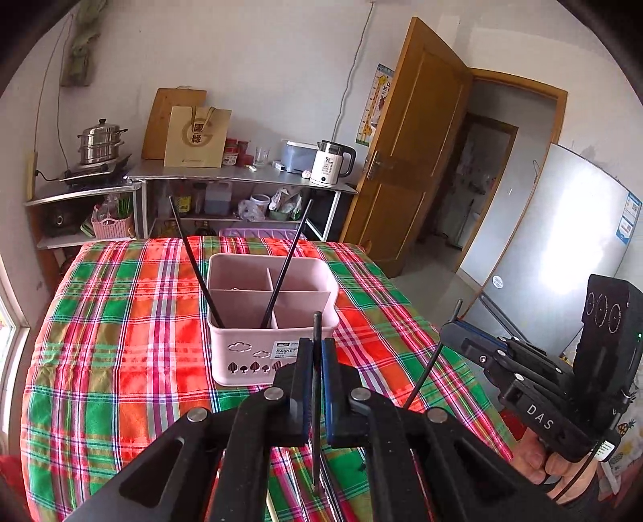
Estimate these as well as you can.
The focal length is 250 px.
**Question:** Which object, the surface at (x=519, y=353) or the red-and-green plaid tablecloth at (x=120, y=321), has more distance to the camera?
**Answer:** The red-and-green plaid tablecloth at (x=120, y=321).

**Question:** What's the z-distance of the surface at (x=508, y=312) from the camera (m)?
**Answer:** About 0.811 meters.

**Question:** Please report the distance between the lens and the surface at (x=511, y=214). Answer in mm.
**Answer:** About 2016 millimeters.

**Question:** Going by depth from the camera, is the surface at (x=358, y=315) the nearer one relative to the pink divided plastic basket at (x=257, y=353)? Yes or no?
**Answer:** No.

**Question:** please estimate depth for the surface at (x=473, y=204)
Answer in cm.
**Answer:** About 330.8 centimeters.

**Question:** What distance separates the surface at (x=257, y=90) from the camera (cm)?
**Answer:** About 112.0 centimeters.

